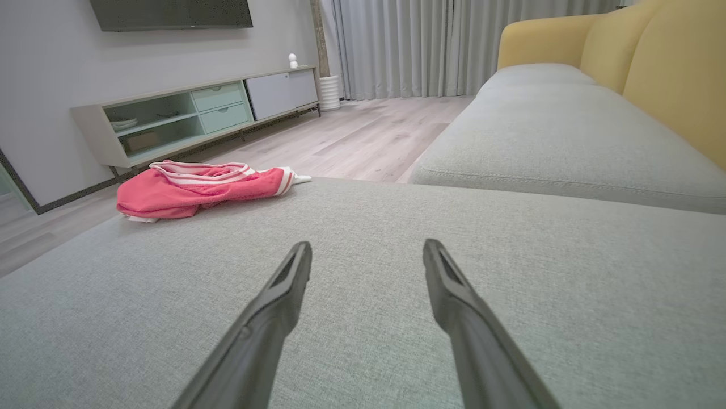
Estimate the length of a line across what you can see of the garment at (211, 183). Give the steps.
True span ≈ 26.6 cm
Opposite edges: (117, 196), (294, 173)
Span in pixels = √((294 - 117)² + (196 - 173)²) = 178 px
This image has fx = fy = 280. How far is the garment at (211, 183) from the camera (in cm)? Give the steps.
Depth = focal length · true span / span in pixels = 280 · 26.6 / 178 = 41.8 cm
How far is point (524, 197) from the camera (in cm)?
36.4
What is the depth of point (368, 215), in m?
0.342
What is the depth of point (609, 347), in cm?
16.9
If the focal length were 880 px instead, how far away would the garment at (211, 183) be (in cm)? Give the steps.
Depth = focal length · true span / span in pixels = 880 · 26.6 / 178 = 131.5 cm
